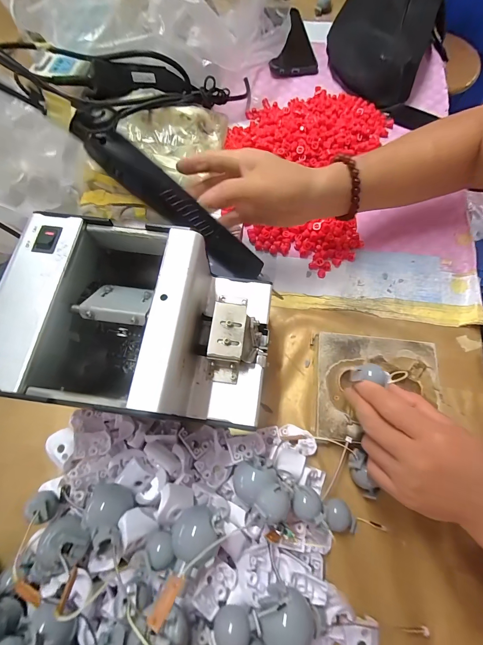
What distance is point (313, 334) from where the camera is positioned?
32.6cm

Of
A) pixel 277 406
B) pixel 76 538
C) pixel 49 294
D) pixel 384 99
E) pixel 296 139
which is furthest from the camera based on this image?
pixel 384 99

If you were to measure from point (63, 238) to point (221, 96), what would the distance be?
346 millimetres

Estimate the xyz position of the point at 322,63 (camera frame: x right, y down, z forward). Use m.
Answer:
(0.136, -0.434, 0.495)

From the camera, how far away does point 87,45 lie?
1.340 ft

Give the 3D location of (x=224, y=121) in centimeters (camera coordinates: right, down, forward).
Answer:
(-2.4, -28.9, 42.7)

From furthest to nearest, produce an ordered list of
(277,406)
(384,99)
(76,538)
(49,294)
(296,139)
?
(384,99), (296,139), (277,406), (76,538), (49,294)

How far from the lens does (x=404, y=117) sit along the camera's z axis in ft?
1.416

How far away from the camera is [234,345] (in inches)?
8.67

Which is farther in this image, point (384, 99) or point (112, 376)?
point (384, 99)

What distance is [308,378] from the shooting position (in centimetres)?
31.3

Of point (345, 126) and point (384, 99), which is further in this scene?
point (384, 99)

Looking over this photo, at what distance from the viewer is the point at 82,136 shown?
27.5 cm

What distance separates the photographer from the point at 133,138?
1.340 ft

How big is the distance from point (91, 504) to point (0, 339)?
0.477 ft

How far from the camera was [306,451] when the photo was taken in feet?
0.912

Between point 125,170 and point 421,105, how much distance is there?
1.511 feet

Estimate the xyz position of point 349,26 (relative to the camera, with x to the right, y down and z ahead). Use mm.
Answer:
(162, -445, 445)

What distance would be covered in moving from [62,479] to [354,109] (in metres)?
0.586

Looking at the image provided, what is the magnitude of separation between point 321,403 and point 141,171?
0.283m

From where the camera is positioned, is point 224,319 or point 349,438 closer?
point 224,319

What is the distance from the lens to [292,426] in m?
0.293

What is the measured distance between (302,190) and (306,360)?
6.59 inches
